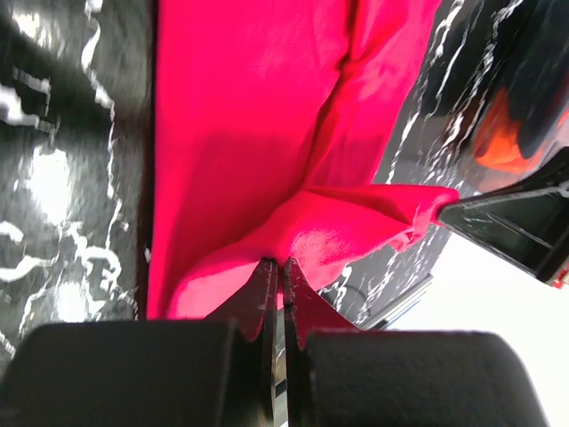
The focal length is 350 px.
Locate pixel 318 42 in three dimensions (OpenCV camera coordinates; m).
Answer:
(0.018, -0.098, 0.193)

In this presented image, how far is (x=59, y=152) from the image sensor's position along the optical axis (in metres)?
0.140

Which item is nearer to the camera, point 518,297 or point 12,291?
point 12,291

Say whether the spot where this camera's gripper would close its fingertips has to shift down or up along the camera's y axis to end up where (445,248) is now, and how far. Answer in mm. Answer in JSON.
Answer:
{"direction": "down", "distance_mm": 51}

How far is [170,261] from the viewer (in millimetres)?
205

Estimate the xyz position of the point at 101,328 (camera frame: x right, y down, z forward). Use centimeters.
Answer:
(-1.8, 1.1, 3.4)

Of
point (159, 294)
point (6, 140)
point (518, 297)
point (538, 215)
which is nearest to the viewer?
point (6, 140)

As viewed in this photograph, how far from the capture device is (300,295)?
0.315ft

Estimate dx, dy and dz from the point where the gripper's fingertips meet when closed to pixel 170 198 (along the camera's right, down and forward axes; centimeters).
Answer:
(-5.9, -2.9, 3.4)

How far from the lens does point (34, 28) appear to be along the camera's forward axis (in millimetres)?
115

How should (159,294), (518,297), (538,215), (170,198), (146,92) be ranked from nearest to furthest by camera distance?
(146,92)
(170,198)
(159,294)
(538,215)
(518,297)

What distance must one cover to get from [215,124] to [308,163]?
0.079 m

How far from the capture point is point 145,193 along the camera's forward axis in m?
0.177

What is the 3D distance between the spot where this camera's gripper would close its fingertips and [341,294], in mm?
327

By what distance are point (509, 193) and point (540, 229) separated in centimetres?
3.6

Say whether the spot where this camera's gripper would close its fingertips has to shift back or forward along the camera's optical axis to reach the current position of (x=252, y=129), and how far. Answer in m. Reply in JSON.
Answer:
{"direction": "forward", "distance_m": 0.046}

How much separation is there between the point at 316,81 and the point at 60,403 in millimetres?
206

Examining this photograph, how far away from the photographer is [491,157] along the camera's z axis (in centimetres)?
46.4

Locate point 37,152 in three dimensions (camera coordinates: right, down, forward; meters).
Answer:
(-0.098, -0.025, 0.135)

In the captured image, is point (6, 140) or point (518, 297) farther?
point (518, 297)

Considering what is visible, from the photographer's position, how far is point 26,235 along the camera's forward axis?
0.486ft

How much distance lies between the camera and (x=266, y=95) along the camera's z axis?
18.9cm

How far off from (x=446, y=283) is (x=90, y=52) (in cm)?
86.0

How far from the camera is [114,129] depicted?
5.91 inches

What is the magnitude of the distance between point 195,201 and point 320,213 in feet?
0.238

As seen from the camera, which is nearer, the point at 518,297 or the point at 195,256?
the point at 195,256
